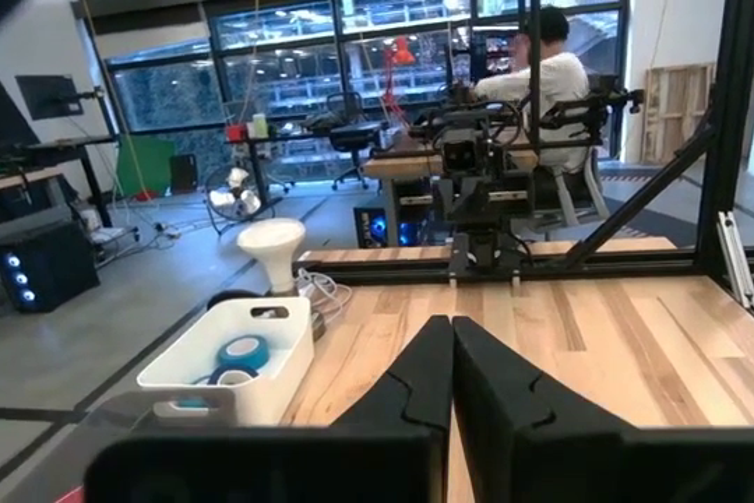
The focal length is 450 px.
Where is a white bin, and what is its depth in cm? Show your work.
Position in the image: (186, 362)
Opposite edges: (187, 329), (303, 374)
Size in pixels = √((303 - 187)² + (374 - 329)²) = 124 px
Physical size ≈ 15.5 cm
Distance = focal length × physical size / size in pixels = 450 × 15.5 / 124 = 56.2 cm
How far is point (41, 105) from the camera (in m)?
3.291
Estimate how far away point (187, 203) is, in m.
4.883
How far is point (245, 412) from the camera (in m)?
0.456
